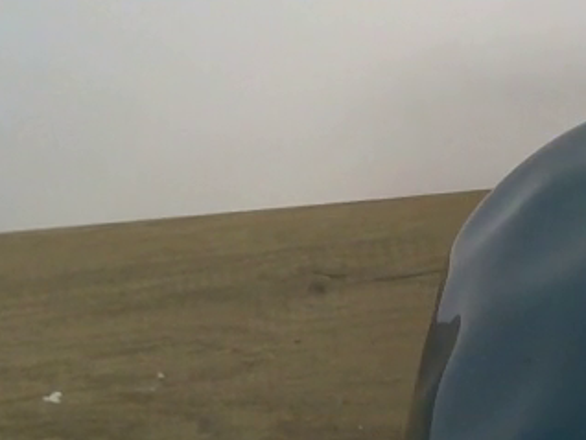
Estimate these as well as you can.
3D distance between the spot at <264, 404> and the spot at <152, 387> (millimeters):
71
the spot at <240, 173> vs the spot at <152, 387> depth delta (millimeters):
102
the spot at <187, 151>–the spot at <240, 173> distance (millimeters):
42
the spot at <421, 306> depth (millimeters):
481
viewer distance to the spot at <445, 94> (millimeters):
515
distance camera to the spot at <264, 404> (millimeters):
435
